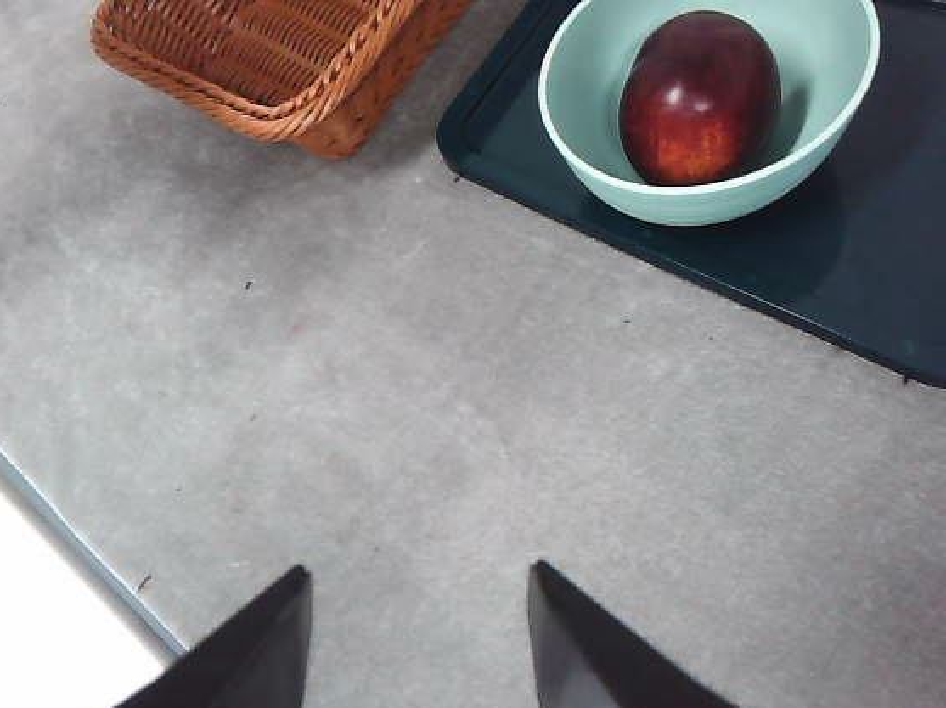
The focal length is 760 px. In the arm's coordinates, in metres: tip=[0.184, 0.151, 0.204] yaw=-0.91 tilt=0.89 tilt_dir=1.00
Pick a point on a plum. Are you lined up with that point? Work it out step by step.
Plum: at (697, 95)
Going straight down, the gripper lands at: (608, 696)
Error right in the image: about 0.064 m
Error up in the image: about 0.200 m
Image right, in the arm's axes = (cos(yaw), sin(yaw)) = (cos(-0.91), sin(-0.91)) = (0.614, -0.790)
Image up, in the arm's axes = (-sin(yaw), cos(yaw)) = (0.790, 0.614)
Move = error right * image right + error up * image up = 0.064 * (0.614, -0.790) + 0.200 * (0.790, 0.614) = (0.197, 0.072) m
Goal = tip + move = (0.184, 0.151) + (0.197, 0.072) = (0.381, 0.223) m
Length of the move = sqrt(0.197^2 + 0.072^2) = 0.210 m
Lined up (within 0.02 m)? 0.210 >= 0.02, so no
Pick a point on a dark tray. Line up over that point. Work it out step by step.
Dark tray: at (878, 287)
Going straight down, the gripper lands at: (608, 696)
Error right in the image: about 0.116 m
Error up in the image: about 0.140 m
Image right, in the arm's axes = (cos(yaw), sin(yaw)) = (cos(-0.91), sin(-0.91)) = (0.614, -0.790)
Image up, in the arm's axes = (-sin(yaw), cos(yaw)) = (0.790, 0.614)
Move = error right * image right + error up * image up = 0.116 * (0.614, -0.790) + 0.140 * (0.790, 0.614) = (0.182, -0.006) m
Goal = tip + move = (0.184, 0.151) + (0.182, -0.006) = (0.366, 0.145) m
Length of the move = sqrt(0.182^2 + (-0.006)^2) = 0.182 m
Already lined up (within 0.02 m)? 0.182 >= 0.02, so no
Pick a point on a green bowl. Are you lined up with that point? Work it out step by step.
Green bowl: at (588, 146)
Going straight down, the gripper lands at: (608, 696)
Error right in the image: about 0.021 m, after correcting for the viewing angle (in raw pixels, the point is left of the landing spot)
Error up in the image: about 0.210 m
Image right, in the arm's axes = (cos(yaw), sin(yaw)) = (cos(-0.91), sin(-0.91)) = (0.614, -0.790)
Image up, in the arm's axes = (-sin(yaw), cos(yaw)) = (0.790, 0.614)
Move = error right * image right + error up * image up = 0.021 * (0.614, -0.790) + 0.210 * (0.790, 0.614) = (0.179, 0.112) m
Goal = tip + move = (0.184, 0.151) + (0.179, 0.112) = (0.363, 0.263) m
Length of the move = sqrt(0.179^2 + 0.112^2) = 0.211 m
Lined up (within 0.02 m)? 0.211 >= 0.02, so no
